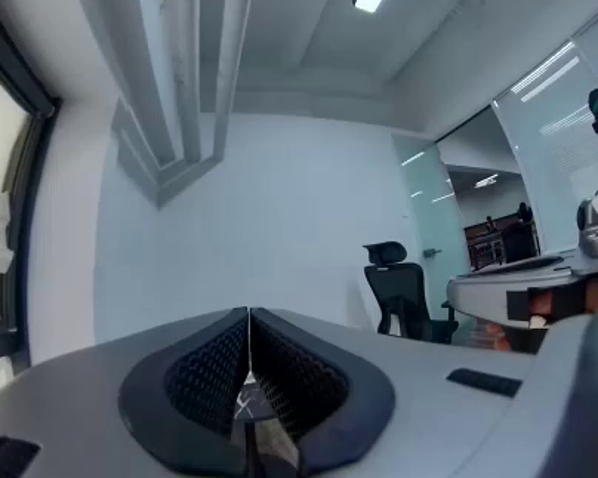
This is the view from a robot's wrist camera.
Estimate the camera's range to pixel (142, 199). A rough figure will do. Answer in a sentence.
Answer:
The depth is 112 centimetres.
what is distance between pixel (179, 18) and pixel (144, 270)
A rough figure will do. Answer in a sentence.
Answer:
I'd say 130 centimetres.
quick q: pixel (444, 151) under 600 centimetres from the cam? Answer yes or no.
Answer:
Yes
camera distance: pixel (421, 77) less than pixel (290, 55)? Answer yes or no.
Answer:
No
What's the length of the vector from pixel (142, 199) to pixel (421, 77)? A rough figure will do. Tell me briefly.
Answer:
361 centimetres or so.
